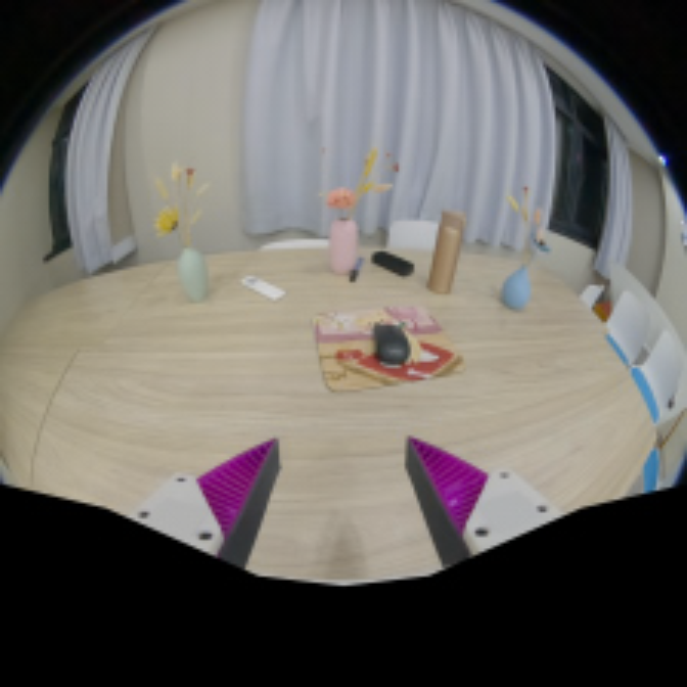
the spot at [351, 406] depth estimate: 38.8 cm
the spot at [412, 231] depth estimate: 119.7 cm
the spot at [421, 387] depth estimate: 41.9 cm
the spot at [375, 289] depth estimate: 65.0 cm
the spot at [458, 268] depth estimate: 80.6 cm
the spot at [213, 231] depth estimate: 113.8 cm
